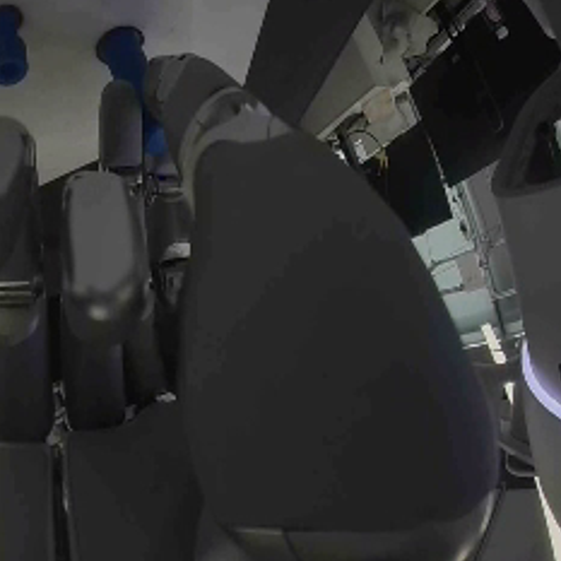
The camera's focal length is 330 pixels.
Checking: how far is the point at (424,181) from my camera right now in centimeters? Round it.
Estimated at 124 cm.
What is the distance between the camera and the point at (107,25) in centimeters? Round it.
I'd say 10 cm.
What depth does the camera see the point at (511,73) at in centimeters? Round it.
76 cm or so.
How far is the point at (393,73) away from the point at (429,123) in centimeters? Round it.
Approximately 23 cm.
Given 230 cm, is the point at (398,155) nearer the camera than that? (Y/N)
Y
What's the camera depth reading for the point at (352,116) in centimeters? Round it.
That's 125 cm.
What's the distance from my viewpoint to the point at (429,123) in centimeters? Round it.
Depth: 111 cm.
